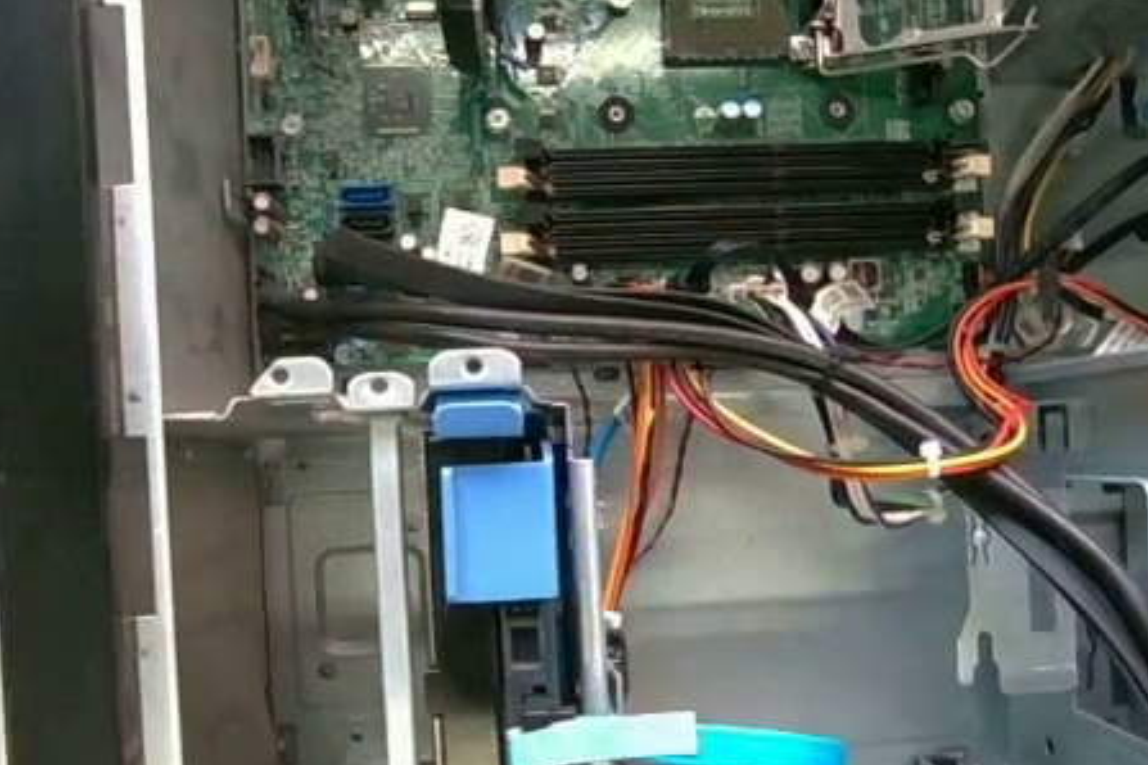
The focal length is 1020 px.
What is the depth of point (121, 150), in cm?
17.8
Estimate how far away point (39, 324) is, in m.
0.17
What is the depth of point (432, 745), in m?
0.20
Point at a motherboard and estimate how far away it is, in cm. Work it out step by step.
Pixel: (538, 60)
Edges: (245, 88), (979, 88)
Apparent size = 979 - 245 = 734 px
Actual size ~ 24.5 cm
Depth = focal length * actual size / apparent size = 1020 * 24.5 / 734 = 34.0 cm
